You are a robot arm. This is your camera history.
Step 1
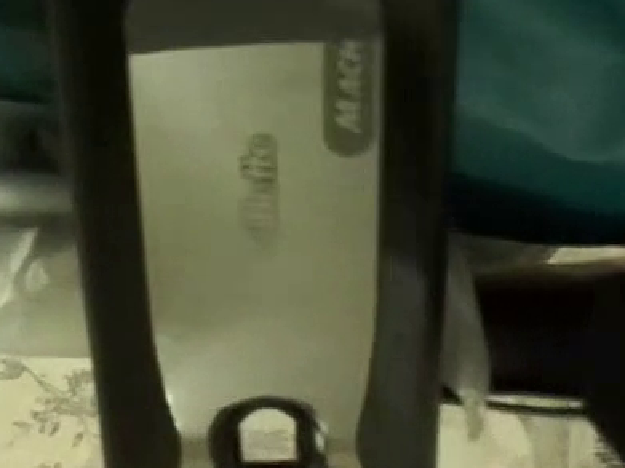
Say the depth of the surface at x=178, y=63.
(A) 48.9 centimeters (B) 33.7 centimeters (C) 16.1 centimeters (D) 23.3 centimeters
(C) 16.1 centimeters
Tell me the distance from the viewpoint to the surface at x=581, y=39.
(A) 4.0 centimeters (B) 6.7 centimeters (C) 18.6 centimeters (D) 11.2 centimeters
(C) 18.6 centimeters
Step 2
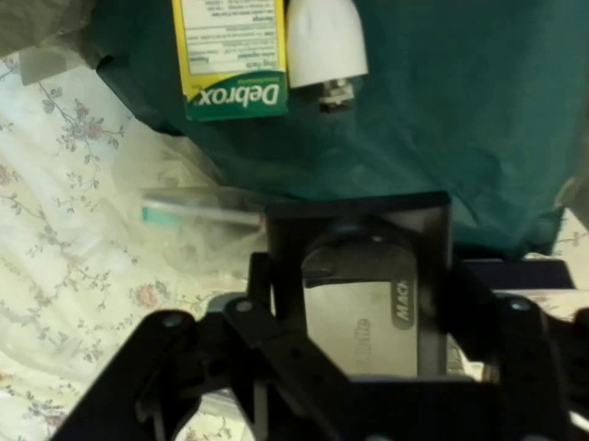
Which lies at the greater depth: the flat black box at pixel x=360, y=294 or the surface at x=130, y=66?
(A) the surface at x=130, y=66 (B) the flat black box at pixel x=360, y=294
(A) the surface at x=130, y=66
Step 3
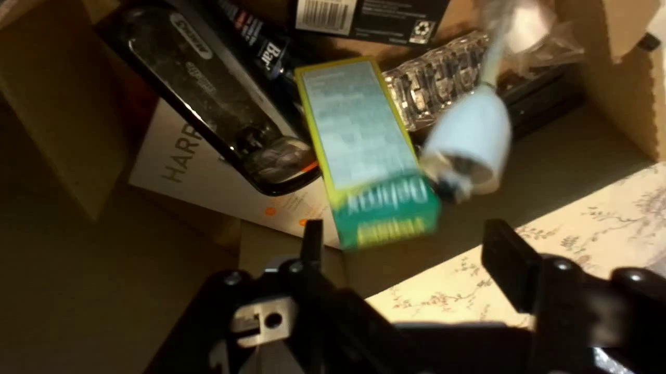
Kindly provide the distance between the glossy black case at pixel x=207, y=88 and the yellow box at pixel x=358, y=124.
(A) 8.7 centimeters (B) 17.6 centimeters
(A) 8.7 centimeters
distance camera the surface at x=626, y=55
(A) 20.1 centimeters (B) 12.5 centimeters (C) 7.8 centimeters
(A) 20.1 centimeters
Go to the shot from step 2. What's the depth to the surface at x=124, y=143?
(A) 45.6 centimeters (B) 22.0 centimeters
(A) 45.6 centimeters
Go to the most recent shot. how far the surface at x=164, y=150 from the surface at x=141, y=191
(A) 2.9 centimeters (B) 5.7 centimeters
(B) 5.7 centimeters
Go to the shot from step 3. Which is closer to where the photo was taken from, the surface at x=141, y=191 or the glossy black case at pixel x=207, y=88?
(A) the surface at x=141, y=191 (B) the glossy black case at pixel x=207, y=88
(B) the glossy black case at pixel x=207, y=88
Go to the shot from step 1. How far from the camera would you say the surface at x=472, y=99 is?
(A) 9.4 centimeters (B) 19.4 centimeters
(B) 19.4 centimeters
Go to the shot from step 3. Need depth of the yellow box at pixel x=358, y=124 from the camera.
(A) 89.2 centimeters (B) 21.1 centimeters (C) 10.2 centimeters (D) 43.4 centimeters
(B) 21.1 centimeters
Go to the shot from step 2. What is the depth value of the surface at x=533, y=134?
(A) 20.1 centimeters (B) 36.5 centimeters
(A) 20.1 centimeters
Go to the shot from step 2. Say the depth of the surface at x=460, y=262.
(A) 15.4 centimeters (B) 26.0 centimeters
(A) 15.4 centimeters
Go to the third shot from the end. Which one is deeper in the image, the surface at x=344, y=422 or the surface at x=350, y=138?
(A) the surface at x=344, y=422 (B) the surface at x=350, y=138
(A) the surface at x=344, y=422
